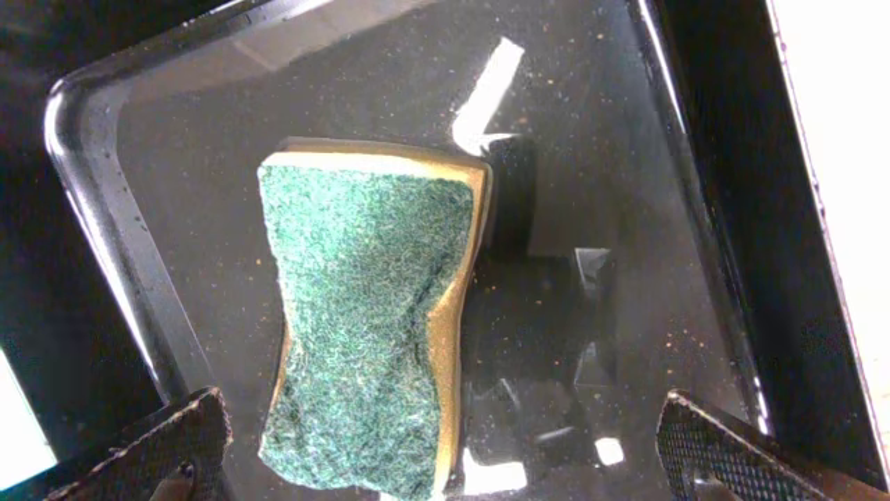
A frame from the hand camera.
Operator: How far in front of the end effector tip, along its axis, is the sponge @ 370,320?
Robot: Something like 2.7 centimeters.
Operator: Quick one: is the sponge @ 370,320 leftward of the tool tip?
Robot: Yes.
